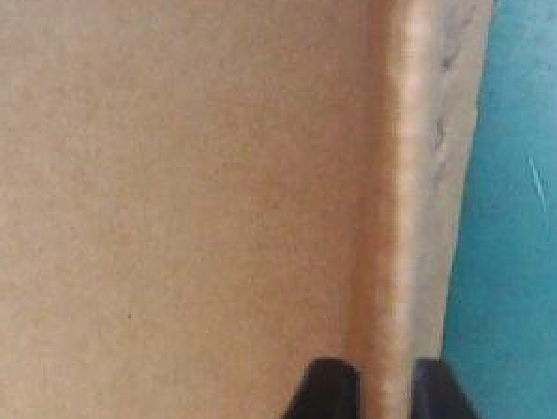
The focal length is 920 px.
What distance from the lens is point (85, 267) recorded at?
21.7cm

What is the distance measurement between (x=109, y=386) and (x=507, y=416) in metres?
0.09

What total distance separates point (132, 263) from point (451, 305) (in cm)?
7.4

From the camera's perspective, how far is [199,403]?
0.22 metres

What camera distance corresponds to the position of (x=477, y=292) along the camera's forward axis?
0.21 m

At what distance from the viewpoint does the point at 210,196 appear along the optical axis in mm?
203

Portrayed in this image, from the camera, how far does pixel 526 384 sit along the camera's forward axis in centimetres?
21.3

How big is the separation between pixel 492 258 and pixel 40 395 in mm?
111

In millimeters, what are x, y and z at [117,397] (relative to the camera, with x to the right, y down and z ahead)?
(-37, 44, 223)

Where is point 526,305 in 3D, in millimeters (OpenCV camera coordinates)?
(57, 22, 211)

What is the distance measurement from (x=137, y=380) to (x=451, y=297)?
0.07 m

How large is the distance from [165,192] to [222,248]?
17 mm

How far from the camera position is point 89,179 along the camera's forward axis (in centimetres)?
21.0

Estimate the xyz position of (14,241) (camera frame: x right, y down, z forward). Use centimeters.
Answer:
(-6.0, 0.7, 22.0)

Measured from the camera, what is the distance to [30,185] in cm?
21.4

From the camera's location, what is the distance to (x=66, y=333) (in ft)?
0.73

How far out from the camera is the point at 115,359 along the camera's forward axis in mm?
222
